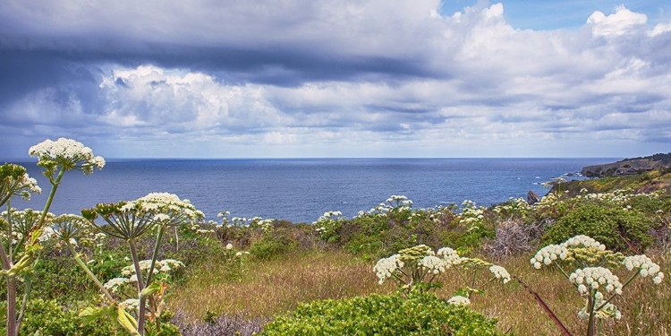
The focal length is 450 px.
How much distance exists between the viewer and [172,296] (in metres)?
8.59

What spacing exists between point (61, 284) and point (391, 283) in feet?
20.3

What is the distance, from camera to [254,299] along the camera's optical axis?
759 cm

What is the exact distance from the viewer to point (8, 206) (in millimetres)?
2428

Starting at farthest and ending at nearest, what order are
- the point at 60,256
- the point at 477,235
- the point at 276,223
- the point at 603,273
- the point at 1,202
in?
the point at 276,223 → the point at 477,235 → the point at 60,256 → the point at 603,273 → the point at 1,202

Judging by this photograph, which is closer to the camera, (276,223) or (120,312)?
(120,312)

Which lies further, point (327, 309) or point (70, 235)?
point (327, 309)

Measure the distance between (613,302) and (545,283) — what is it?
276 centimetres

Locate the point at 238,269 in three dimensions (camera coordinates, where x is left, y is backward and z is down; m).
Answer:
(2.46, -11.34, 2.57)

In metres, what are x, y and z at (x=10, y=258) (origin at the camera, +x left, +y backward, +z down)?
(1.74, -2.39, 0.48)

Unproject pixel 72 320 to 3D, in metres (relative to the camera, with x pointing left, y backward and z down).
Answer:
(2.36, -4.02, 1.37)

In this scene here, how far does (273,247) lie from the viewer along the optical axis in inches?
547

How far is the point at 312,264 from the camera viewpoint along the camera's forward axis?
11.7 m

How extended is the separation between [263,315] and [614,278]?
456 cm

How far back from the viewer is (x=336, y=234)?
54.0ft

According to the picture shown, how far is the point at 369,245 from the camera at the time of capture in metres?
13.7

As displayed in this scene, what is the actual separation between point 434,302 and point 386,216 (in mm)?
13383

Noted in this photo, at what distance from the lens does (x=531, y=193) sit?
39000 millimetres

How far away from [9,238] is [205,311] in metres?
4.71

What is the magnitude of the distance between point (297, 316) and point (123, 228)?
1870 mm

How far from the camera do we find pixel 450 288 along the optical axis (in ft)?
27.0

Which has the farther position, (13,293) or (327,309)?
(327,309)

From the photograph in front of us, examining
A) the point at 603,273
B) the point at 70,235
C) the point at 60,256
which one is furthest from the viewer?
the point at 60,256
